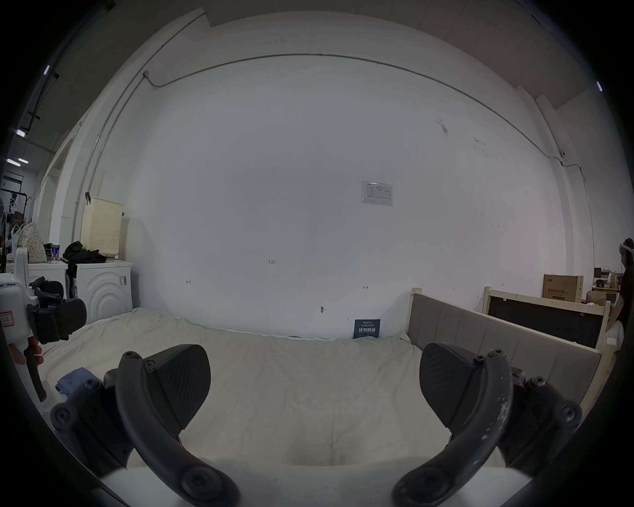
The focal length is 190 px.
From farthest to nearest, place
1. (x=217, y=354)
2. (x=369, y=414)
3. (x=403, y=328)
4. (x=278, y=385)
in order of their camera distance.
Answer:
(x=403, y=328) → (x=217, y=354) → (x=278, y=385) → (x=369, y=414)

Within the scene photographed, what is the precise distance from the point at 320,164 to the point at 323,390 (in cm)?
128.6

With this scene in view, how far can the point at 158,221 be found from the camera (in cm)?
117.1

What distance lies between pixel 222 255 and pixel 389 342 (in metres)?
1.223

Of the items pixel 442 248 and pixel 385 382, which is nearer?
pixel 385 382

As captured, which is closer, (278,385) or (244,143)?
(278,385)

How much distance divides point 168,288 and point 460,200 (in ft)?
8.032

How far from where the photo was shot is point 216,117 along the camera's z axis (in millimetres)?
1190

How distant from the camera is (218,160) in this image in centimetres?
118.5

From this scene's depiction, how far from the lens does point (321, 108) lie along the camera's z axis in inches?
47.67

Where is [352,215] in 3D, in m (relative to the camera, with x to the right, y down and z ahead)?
(0.233, -0.251, 1.197)

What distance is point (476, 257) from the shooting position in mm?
1202

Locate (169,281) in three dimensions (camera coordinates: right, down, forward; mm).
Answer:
(-1155, 216, 1160)

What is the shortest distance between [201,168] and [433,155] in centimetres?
186.4

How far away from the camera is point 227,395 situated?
0.469 m

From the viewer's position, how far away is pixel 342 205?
47.14 inches

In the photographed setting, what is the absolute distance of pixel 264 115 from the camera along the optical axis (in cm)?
119.8

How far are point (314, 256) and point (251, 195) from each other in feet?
1.945

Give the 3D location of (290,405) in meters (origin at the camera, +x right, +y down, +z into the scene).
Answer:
(-0.089, 0.496, 0.480)

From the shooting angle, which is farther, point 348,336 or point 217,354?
point 348,336

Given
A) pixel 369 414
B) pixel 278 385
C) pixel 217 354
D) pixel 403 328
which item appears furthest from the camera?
pixel 403 328

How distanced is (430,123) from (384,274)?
1.451m

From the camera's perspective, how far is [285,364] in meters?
0.753
